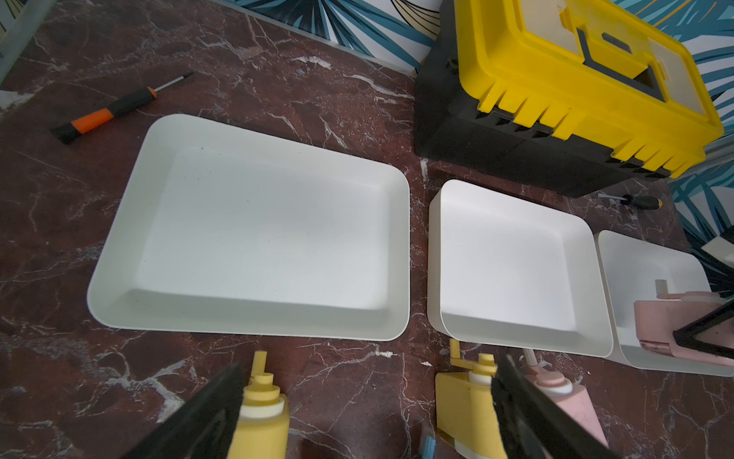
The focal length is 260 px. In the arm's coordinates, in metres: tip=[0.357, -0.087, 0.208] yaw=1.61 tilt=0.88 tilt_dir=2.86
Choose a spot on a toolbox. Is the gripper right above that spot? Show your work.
Toolbox: at (562, 98)
Going straight down, the gripper lands at: (301, 345)
Error right in the image: about 0.217 m
Error up in the image: about 0.218 m
Image right, in the arm's axes = (cos(yaw), sin(yaw)) = (cos(1.61), sin(1.61)) = (-0.039, 0.999)
Image up, in the arm's axes = (-sin(yaw), cos(yaw)) = (-0.999, -0.039)
Move = error right * image right + error up * image up = 0.217 * (-0.039, 0.999) + 0.218 * (-0.999, -0.039) = (-0.226, 0.208) m
Target = tip + move = (0.357, -0.087) + (-0.226, 0.208) = (0.131, 0.121) m
Distance to move = sqrt((-0.226)^2 + 0.208^2) = 0.307 m
Lined up (within 0.02 m)? 0.307 >= 0.02, so no
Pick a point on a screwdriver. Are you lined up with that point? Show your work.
Screwdriver: at (143, 96)
Going straight down, the gripper lands at: (301, 345)
Error right in the image: about -0.187 m
Error up in the image: about 0.236 m
Image right, in the arm's axes = (cos(yaw), sin(yaw)) = (cos(1.61), sin(1.61)) = (-0.039, 0.999)
Image up, in the arm's axes = (-sin(yaw), cos(yaw)) = (-0.999, -0.039)
Move = error right * image right + error up * image up = -0.187 * (-0.039, 0.999) + 0.236 * (-0.999, -0.039) = (-0.228, -0.196) m
Target = tip + move = (0.357, -0.087) + (-0.228, -0.196) = (0.129, -0.283) m
Distance to move = sqrt((-0.228)^2 + (-0.196)^2) = 0.301 m
Lined up (within 0.02 m)? 0.301 >= 0.02, so no
